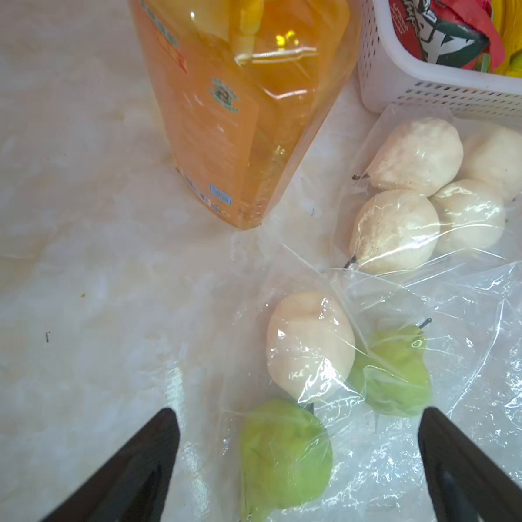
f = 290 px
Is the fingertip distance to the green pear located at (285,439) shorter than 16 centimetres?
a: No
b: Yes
b
